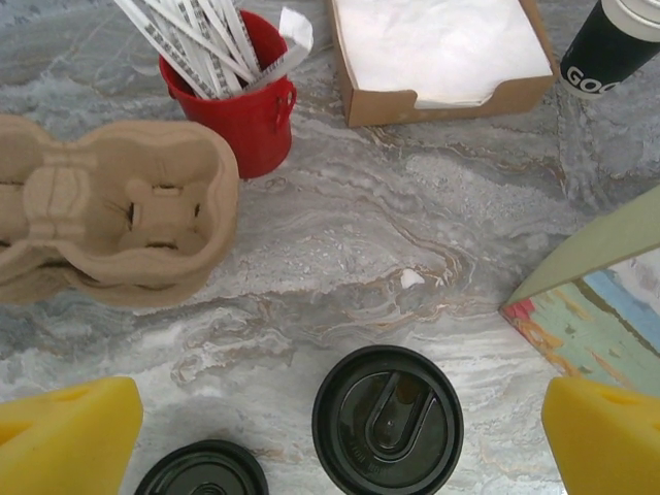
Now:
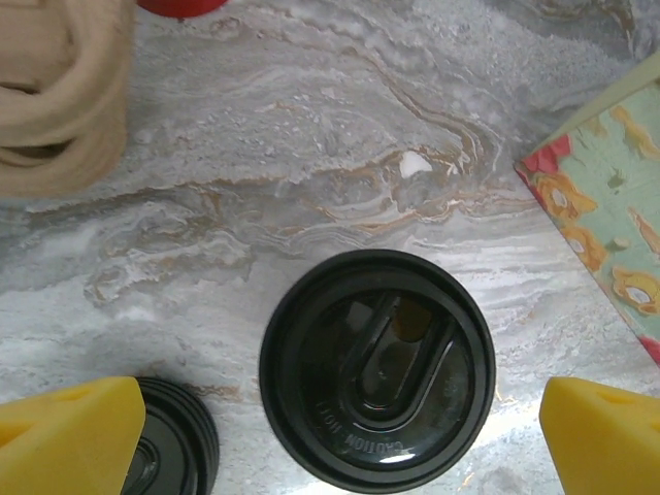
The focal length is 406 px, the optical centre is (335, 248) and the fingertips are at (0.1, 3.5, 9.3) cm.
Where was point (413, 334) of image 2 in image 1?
[408, 399]
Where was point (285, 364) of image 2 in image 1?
[330, 418]
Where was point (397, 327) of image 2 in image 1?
[398, 394]
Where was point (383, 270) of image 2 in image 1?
[388, 358]
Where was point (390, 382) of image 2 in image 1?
[394, 429]
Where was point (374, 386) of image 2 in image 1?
[385, 432]
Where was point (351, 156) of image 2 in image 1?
[365, 273]
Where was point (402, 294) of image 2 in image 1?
[401, 373]
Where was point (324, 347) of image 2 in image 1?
[353, 407]
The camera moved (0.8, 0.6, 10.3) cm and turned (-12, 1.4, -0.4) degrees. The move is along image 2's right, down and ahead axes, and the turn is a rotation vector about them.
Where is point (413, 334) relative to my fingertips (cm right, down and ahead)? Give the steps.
In image 1: (408, 399)
Lens distortion: small
With the camera's turn undone = (408, 399) rotated by (12, -1.4, 0.4) degrees = (394, 308)
Disparity in y = 308 − 334 = -26 px
Pixels from centre = 308 − 248 = 60 px
Depth = (focal length × move down − pixels from centre × move ahead) ÷ disparity = (406 × 0.6 − 60 × 10.3) ÷ (-26) = (243.6 − 618) ÷ (-26) = -374.4 ÷ (-26) = 14.4 cm
Right of the camera = (x − centre x) × depth ÷ focal length = (413 − 335) × 14.4 ÷ 406 = 2.8 cm
Down from the camera = (y − centre y) × depth ÷ focal length = (334 − 248) × 14.4 ÷ 406 = 3.1 cm
From the fingertips = (right, down, depth) − fingertips = (2.8, 3.1, 14.4) − (0.1, 3.5, 9.3) = (2.7, -0.4, 5.1) cm
Between the fingers? no
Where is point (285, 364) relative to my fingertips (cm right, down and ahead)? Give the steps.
In image 1: (330, 418)
Lens distortion: small
With the camera's turn undone = (330, 418) rotated by (12, -1.4, 0.4) degrees = (320, 325)
Disparity in y = 325 − 364 = -39 px
Pixels from centre = 325 − 248 = 77 px
Depth = (focal length × move down − pixels from centre × move ahead) ÷ disparity = (406 × 0.6 − 77 × 10.3) ÷ (-39) = (243.6 − 793.1) ÷ (-39) = -549.5 ÷ (-39) = 14.1 cm
Right of the camera = (x − centre x) × depth ÷ focal length = (285 − 335) × 14.1 ÷ 406 = -1.7 cm
Down from the camera = (y − centre y) × depth ÷ focal length = (364 − 248) × 14.1 ÷ 406 = 4.0 cm
From the fingertips = (right, down, depth) − fingertips = (-1.7, 4.0, 14.1) − (0.1, 3.5, 9.3) = (-1.8, 0.5, 4.8) cm
Between the fingers? no
